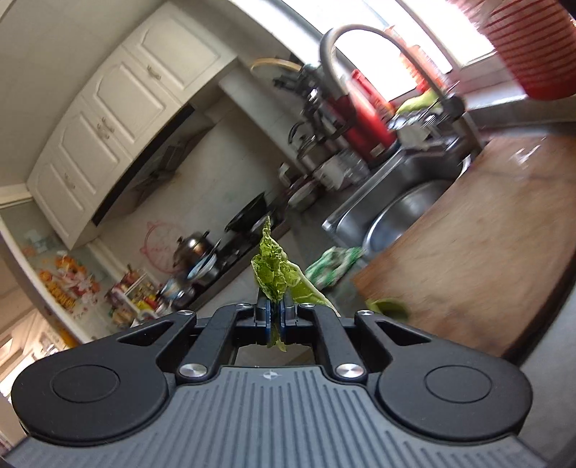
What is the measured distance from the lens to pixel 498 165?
26.5 cm

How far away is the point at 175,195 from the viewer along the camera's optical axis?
5.287 feet

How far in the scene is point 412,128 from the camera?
426 millimetres

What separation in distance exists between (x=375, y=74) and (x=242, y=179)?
102.3cm

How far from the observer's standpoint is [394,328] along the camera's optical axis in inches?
3.10

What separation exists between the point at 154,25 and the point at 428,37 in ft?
4.809

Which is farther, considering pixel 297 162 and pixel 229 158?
pixel 229 158

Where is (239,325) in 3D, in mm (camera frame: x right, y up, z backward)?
(-15, -32, -91)

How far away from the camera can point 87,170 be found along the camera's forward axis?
1.222m

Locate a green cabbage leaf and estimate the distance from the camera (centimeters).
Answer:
(275, 268), 12.9 centimeters

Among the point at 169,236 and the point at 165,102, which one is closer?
the point at 165,102

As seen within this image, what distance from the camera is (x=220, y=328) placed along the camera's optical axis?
7.9cm

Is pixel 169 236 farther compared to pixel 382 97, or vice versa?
pixel 169 236

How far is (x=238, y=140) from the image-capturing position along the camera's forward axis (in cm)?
153.2

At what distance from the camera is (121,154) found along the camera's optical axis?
1.212 meters

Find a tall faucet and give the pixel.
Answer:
(407, 53)

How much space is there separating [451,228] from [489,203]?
0.060 meters

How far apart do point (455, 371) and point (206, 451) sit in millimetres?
59

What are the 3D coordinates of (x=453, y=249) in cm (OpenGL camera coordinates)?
(18.9, -1.4, -24.2)

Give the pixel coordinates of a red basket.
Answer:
[532, 47]
